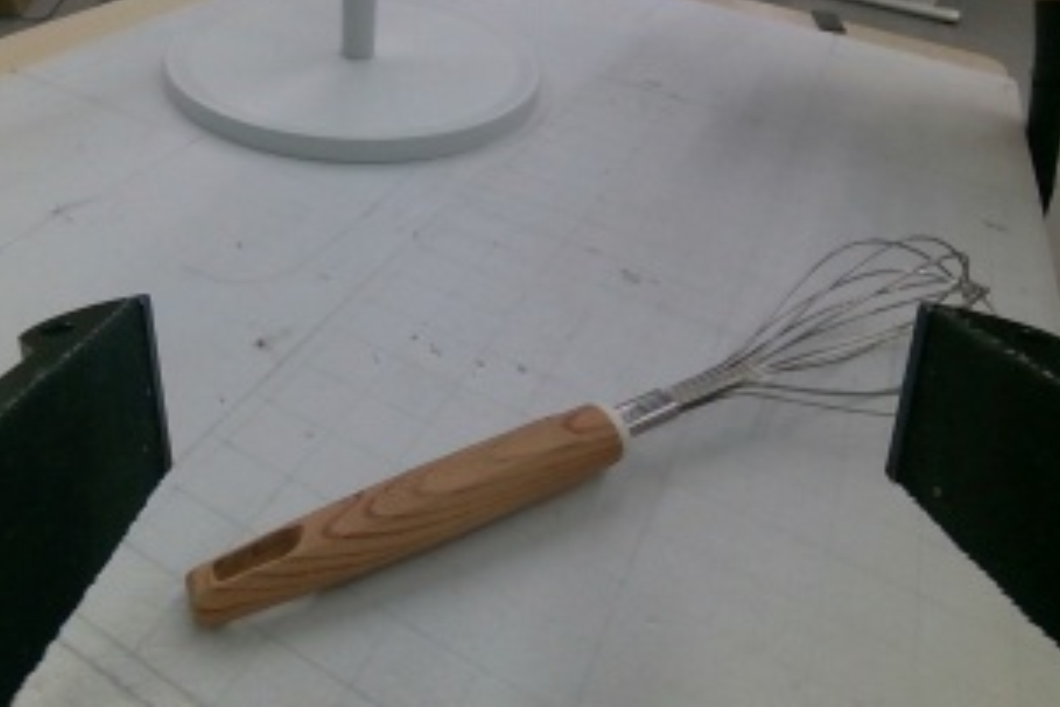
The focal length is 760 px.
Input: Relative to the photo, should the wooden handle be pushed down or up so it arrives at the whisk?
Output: up
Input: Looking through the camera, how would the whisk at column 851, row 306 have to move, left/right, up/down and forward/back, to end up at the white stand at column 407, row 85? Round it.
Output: left 7 inches, then up 5 inches, then forward 4 inches
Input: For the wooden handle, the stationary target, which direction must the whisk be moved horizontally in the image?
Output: left
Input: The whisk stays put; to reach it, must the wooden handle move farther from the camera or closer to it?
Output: farther
